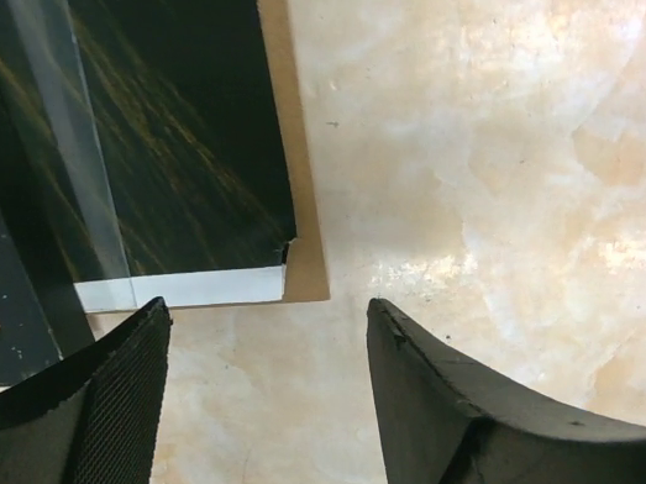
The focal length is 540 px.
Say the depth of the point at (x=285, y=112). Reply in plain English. Looking through the camera, the point at (x=285, y=112) is about 16.4 cm away.
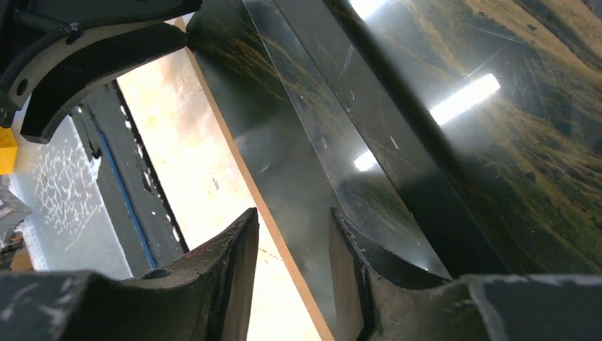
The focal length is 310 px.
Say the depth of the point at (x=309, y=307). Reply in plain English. Looking through the camera, the point at (x=309, y=307) is about 20.9 cm away.
